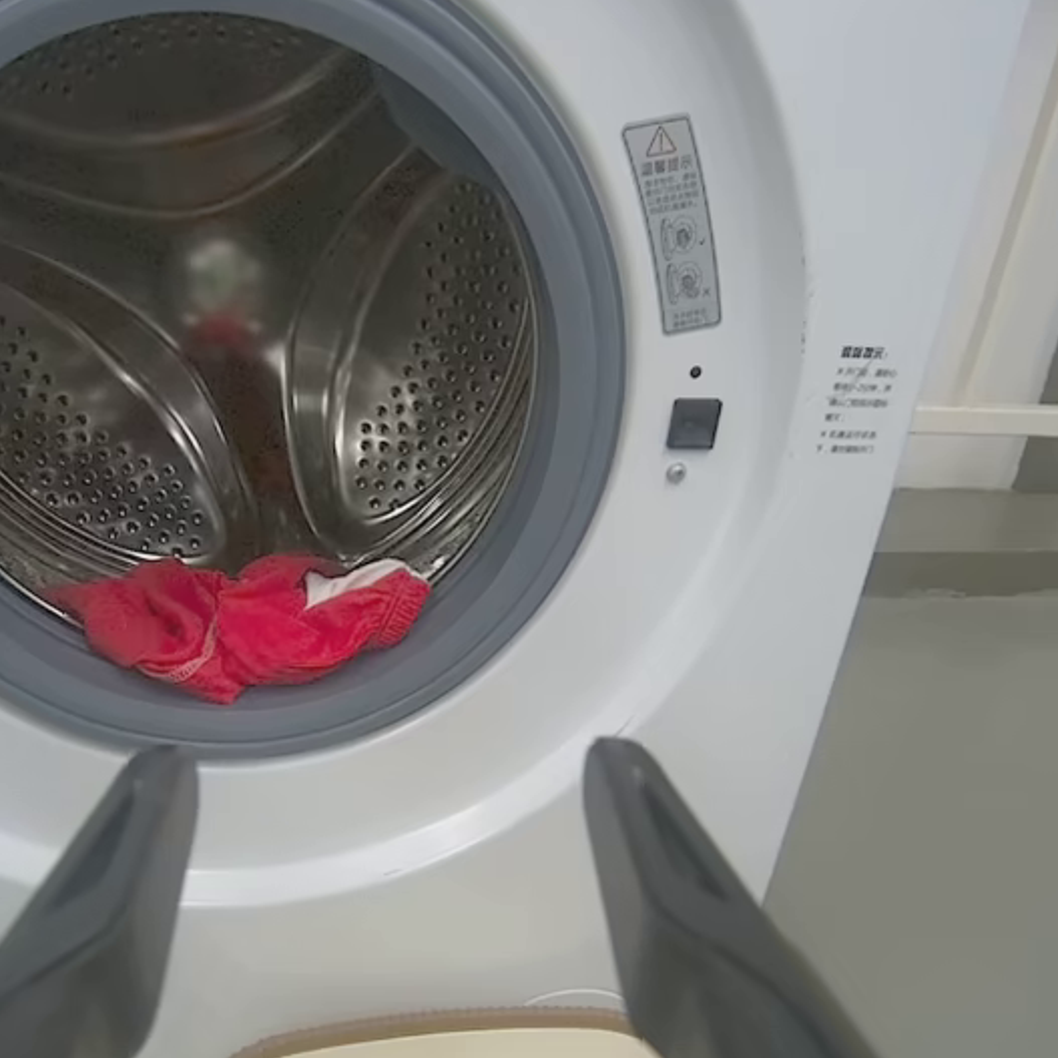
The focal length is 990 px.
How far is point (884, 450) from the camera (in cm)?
42.2
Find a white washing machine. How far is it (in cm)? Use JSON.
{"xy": [219, 237], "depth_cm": 68.7}
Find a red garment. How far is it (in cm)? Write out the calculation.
Position in the image: (211, 629)
Opposite edges: (86, 635), (409, 623)
Apparent span = √((409 − 86)² + (635 − 623)²) = 323 px
True span ≈ 15.9 cm
Distance from the camera = focal length × true span / apparent span = 990 × 15.9 / 323 = 48.7 cm
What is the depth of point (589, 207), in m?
0.37
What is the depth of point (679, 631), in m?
0.46
